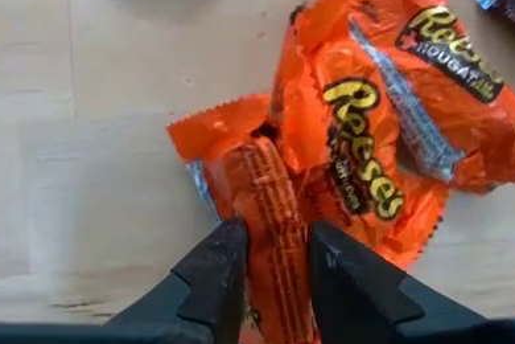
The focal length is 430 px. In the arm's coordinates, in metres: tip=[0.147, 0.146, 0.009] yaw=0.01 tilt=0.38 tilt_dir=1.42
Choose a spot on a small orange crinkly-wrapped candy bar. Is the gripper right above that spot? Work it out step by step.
Small orange crinkly-wrapped candy bar: at (271, 222)
Spot straight below the gripper: (280, 240)
Error right in the picture ~ -0.003 m
Error up in the picture ~ 0.005 m
Picture right, in the arm's axes = (cos(yaw), sin(yaw)) = (cos(0.01), sin(0.01)) = (1.000, 0.010)
Picture up, in the arm's axes = (-sin(yaw), cos(yaw)) = (-0.010, 1.000)
Move = error right * picture right + error up * picture up = -0.003 * (1.000, 0.010) + 0.005 * (-0.010, 1.000) = (-0.003, 0.005) m
Target = tip + move = (0.147, 0.146) + (-0.003, 0.005) = (0.144, 0.151) m
Length of the move = sqrt((-0.003)**2 + 0.005**2) = 0.006 m
Lined up (within 0.02 m)? 0.006 < 0.02, so yes
